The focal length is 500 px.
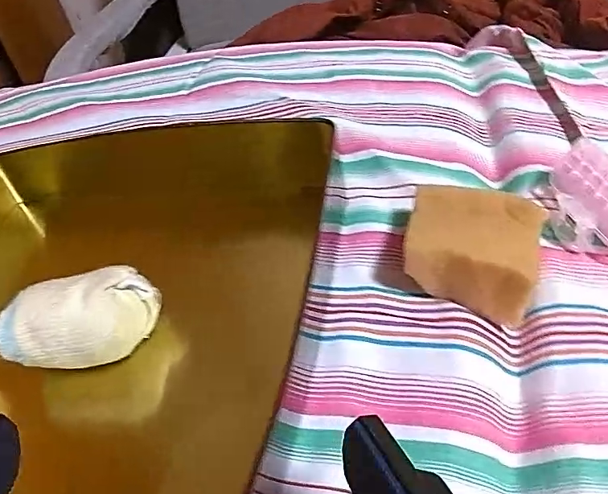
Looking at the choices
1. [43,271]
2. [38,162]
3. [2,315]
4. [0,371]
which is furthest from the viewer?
[38,162]

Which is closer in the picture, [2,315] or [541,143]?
[2,315]

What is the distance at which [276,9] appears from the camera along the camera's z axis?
91.0cm

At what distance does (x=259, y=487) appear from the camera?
5.72 inches

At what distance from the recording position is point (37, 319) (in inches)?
7.99

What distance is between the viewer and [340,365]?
217 mm

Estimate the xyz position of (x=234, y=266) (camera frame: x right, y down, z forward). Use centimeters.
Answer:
(-3.8, 1.1, 27.1)

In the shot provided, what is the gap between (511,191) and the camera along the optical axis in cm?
29.0

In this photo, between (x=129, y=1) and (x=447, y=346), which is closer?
(x=447, y=346)

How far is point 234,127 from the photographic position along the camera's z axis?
28.6cm

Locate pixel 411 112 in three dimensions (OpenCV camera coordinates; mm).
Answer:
(82, -98, 352)

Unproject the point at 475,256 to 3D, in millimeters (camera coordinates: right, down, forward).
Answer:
(76, 3, 207)

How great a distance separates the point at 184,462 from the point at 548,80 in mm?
368

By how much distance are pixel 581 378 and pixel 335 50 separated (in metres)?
0.353

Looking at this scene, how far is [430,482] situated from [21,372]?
0.235 metres

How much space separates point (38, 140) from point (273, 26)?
41.5 cm

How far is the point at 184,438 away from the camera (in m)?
0.202

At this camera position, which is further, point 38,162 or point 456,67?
point 456,67

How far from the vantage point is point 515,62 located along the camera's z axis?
0.394 m

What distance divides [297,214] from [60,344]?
0.153 meters

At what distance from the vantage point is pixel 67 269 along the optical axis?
0.949ft

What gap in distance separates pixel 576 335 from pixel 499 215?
69 mm

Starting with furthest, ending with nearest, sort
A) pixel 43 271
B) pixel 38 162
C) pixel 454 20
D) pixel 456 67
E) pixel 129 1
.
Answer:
pixel 129 1 → pixel 454 20 → pixel 456 67 → pixel 38 162 → pixel 43 271
